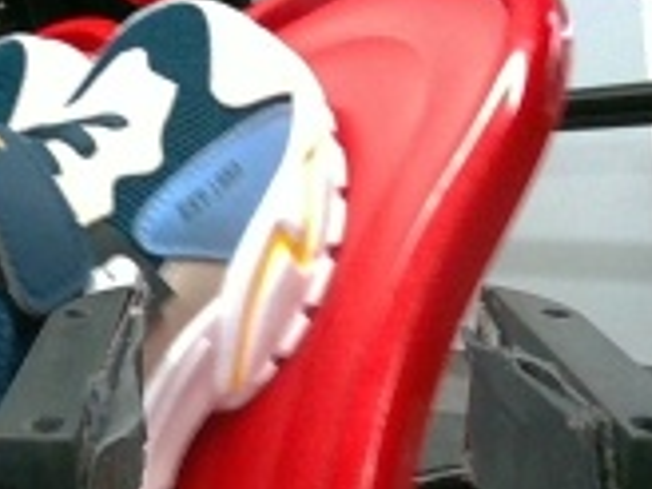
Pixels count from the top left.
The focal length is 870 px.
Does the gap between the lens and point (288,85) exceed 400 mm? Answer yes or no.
No.

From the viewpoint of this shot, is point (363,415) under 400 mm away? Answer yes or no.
Yes.

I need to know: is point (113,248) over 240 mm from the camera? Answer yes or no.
No.

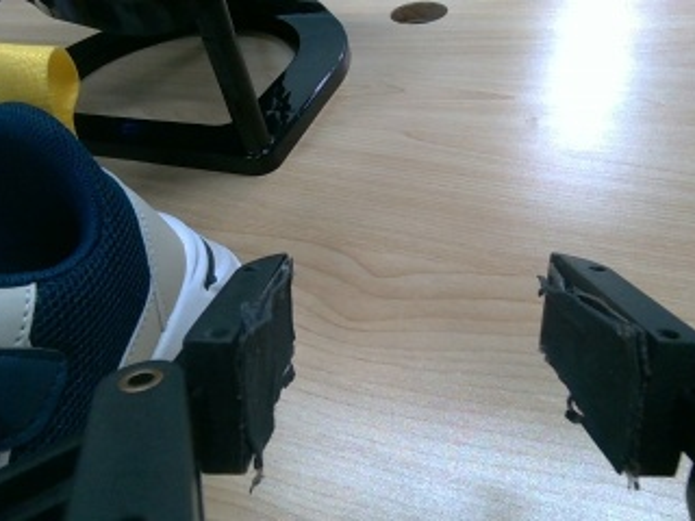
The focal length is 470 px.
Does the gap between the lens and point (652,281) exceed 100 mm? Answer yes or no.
Yes.

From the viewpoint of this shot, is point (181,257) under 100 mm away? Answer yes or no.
No.

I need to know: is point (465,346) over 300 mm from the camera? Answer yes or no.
No.

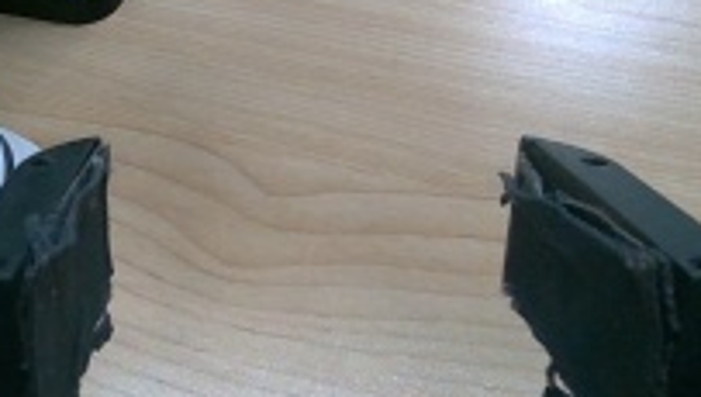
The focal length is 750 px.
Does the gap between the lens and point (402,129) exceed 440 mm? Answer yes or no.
No.

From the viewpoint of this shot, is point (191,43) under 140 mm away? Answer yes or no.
No.

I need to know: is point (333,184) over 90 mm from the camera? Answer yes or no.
Yes.

